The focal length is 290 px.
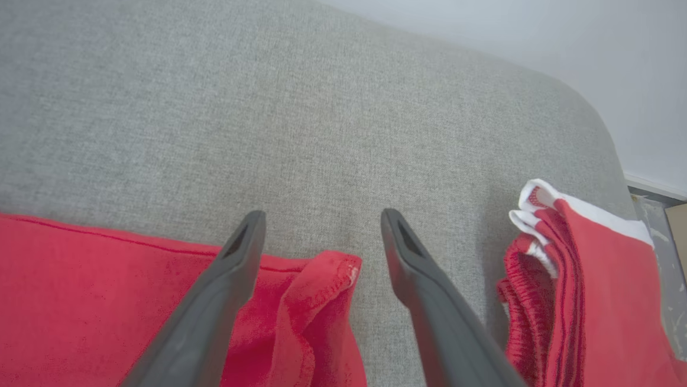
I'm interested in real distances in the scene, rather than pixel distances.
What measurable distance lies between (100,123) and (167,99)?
34 millimetres

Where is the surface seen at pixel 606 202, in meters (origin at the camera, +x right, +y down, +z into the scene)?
(0.227, 0.007, 0.249)

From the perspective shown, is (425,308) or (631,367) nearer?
(425,308)

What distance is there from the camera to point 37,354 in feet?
0.318

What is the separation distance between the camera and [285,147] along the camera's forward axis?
0.542 ft

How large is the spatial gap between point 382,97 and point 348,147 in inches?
2.10

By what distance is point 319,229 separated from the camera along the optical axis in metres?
0.152

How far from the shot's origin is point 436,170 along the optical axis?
194 mm

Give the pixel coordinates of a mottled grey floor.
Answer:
(673,306)

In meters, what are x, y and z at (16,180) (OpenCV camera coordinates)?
(-0.145, -0.006, 0.117)

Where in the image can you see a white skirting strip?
[657, 186]

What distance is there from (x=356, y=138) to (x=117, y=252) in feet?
0.452

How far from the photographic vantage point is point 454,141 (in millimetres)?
211

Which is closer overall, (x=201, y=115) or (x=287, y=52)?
(x=201, y=115)

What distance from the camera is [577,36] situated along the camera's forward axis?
0.396m

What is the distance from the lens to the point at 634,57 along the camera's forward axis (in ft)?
1.365

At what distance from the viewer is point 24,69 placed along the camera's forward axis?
13.7 cm

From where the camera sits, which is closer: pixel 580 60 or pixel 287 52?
pixel 287 52

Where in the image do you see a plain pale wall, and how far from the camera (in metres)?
(516, 22), 0.386 metres
